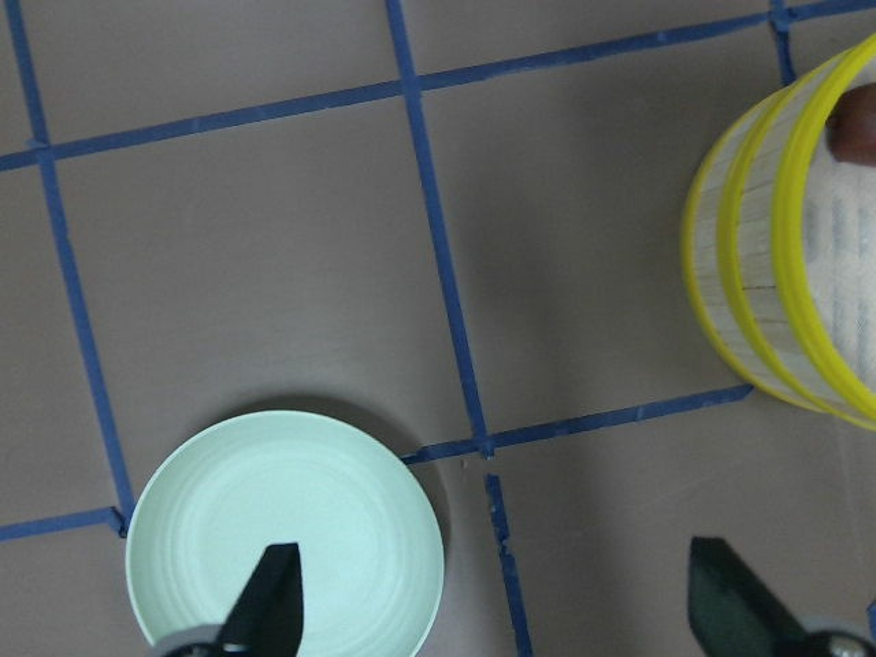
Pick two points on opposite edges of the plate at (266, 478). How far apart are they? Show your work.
Actual size ≈ 19.6 cm
Edges: (133, 518), (441, 547)
Size in pixels = √((441 − 133)² + (547 − 518)²) = 309 px
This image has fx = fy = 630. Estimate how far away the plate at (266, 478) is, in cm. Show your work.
Distance from the camera = focal length × actual size / size in pixels = 630 × 19.6 / 309 = 40.0 cm
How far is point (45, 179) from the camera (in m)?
0.416
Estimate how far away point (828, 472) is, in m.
0.433
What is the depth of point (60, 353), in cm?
42.1
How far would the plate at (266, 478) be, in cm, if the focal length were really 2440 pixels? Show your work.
Distance from the camera = focal length × actual size / size in pixels = 2440 × 19.6 / 309 = 154.8 cm
